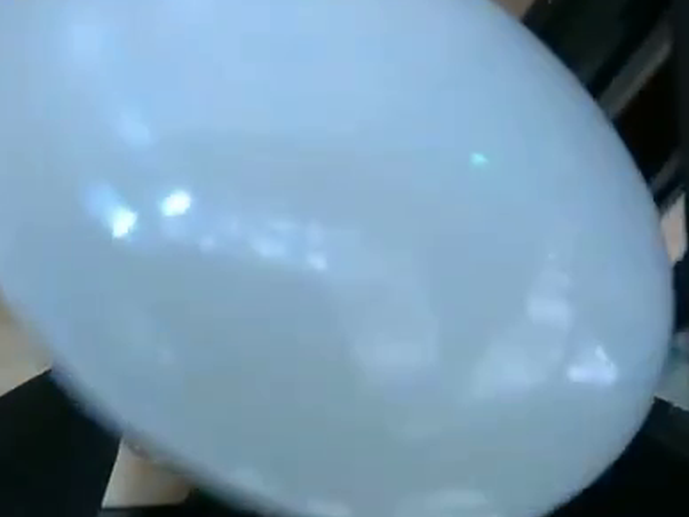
pixel [590, 464] distance to camera: 67 mm
Euclidean pixel [192, 54]–the lightbulb near [306, 233]: 22 mm
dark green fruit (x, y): not visible
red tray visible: false
